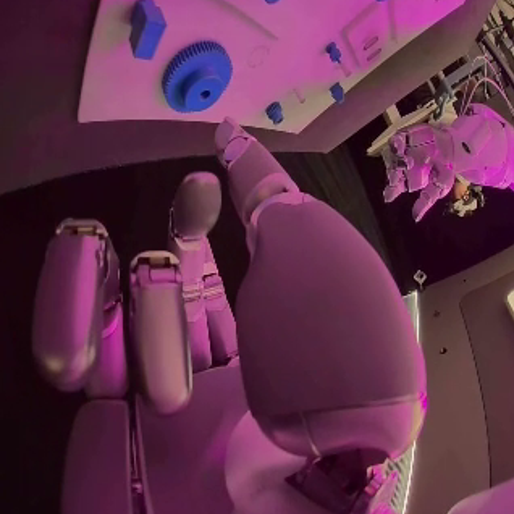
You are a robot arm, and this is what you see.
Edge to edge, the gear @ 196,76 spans 5.7 cm.
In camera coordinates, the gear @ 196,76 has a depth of 14.4 cm.
